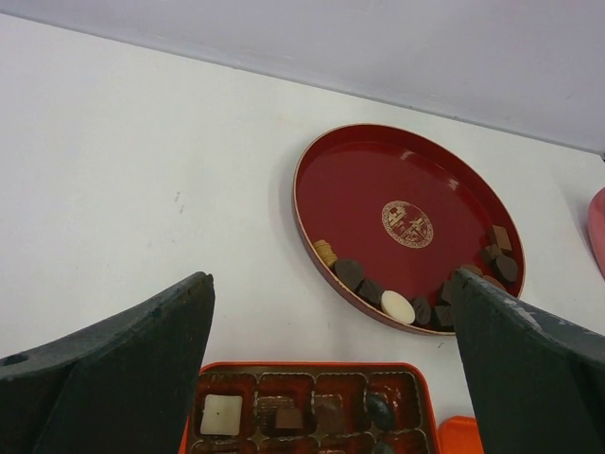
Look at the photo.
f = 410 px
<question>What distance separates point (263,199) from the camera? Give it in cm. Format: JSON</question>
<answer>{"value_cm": 45.4}</answer>
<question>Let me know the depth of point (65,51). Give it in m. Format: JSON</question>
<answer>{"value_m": 0.501}</answer>
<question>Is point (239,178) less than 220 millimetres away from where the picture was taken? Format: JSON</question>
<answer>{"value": false}</answer>
